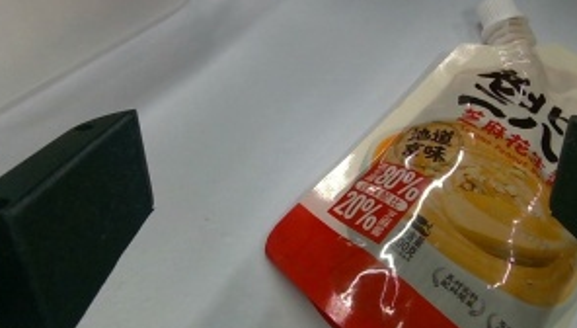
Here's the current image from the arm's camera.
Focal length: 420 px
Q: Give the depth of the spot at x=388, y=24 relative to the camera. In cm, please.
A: approximately 20.4 cm
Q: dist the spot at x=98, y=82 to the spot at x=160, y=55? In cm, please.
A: approximately 2.9 cm
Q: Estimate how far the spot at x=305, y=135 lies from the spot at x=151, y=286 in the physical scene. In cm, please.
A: approximately 7.8 cm
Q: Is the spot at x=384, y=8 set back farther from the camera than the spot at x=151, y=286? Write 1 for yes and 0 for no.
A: 1
